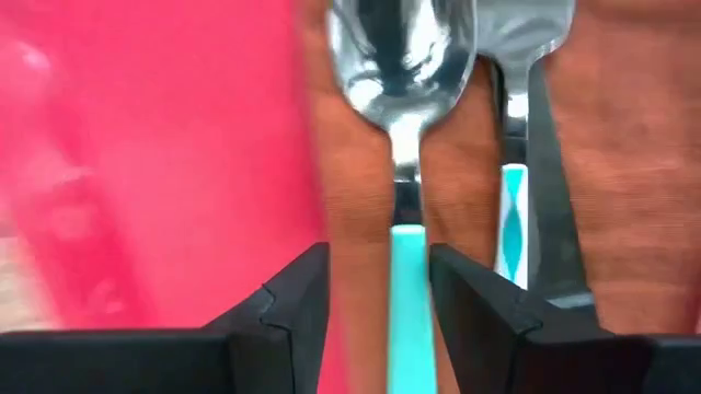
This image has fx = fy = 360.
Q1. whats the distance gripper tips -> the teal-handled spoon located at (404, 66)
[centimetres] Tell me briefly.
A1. 5.8 centimetres, roughly.

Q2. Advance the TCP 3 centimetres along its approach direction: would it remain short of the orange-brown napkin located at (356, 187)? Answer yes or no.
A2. No

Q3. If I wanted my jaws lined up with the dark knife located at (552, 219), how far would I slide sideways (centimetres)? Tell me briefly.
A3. 5.1 centimetres right, more or less.

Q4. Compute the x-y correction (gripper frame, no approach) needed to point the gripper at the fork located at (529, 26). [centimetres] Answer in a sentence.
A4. Jog 3.9 centimetres right and 6.7 centimetres up.

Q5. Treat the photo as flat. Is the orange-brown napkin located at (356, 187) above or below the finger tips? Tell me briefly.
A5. In the photo, the orange-brown napkin located at (356, 187) is above the finger tips.

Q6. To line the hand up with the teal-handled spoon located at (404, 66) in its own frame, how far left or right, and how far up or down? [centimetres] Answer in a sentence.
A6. Move 0.5 centimetres right and 5.7 centimetres up.

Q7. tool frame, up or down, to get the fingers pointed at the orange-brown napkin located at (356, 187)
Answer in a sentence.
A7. It's up.

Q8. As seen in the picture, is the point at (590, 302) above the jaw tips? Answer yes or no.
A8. No.

